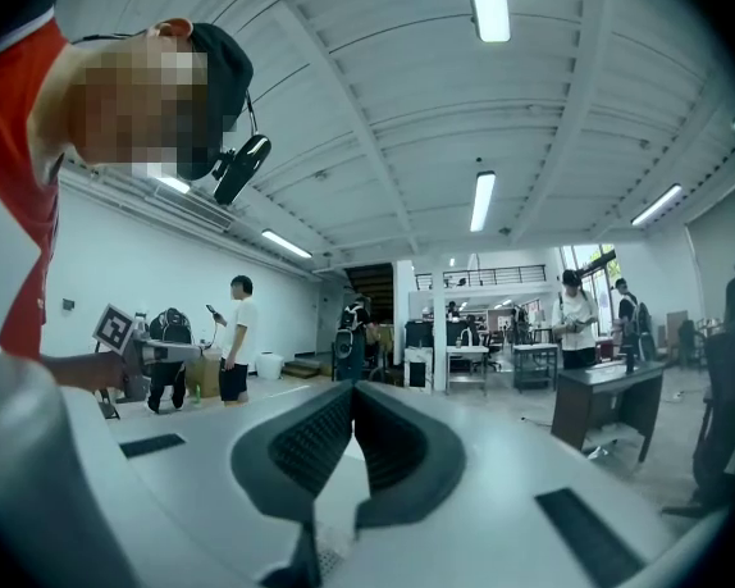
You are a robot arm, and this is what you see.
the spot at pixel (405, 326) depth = 4.2 metres.
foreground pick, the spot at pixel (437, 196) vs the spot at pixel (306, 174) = The spot at pixel (306, 174).
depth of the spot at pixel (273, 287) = 4.5 metres.
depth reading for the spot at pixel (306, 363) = 4.5 metres.
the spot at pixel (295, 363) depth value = 4.5 metres.
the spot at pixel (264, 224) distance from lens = 3.1 metres.
